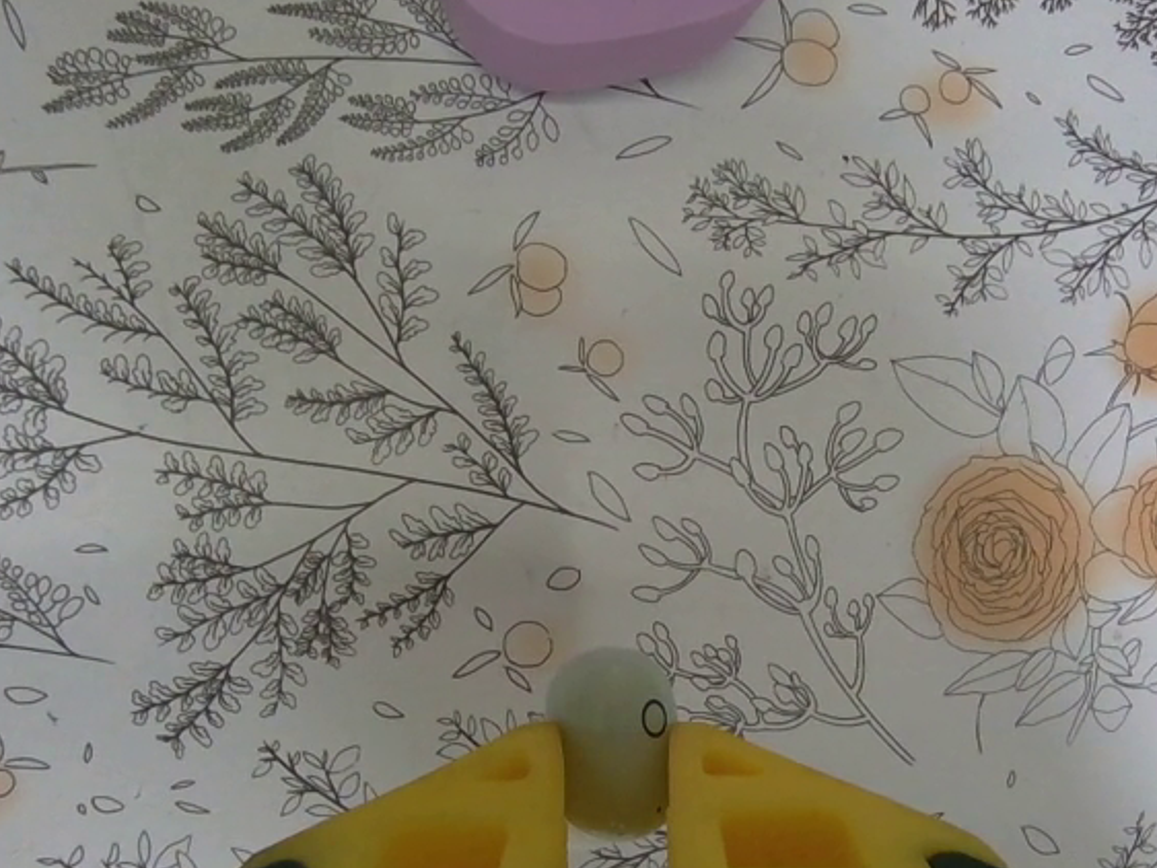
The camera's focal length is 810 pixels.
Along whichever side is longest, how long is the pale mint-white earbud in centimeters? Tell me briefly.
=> I'd guess 2.1 cm.
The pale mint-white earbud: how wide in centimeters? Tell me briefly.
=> roughly 1.1 cm
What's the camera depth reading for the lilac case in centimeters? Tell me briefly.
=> The camera is 12.5 cm from the lilac case.
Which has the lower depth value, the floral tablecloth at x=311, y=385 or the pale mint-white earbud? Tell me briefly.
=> The pale mint-white earbud is in front.
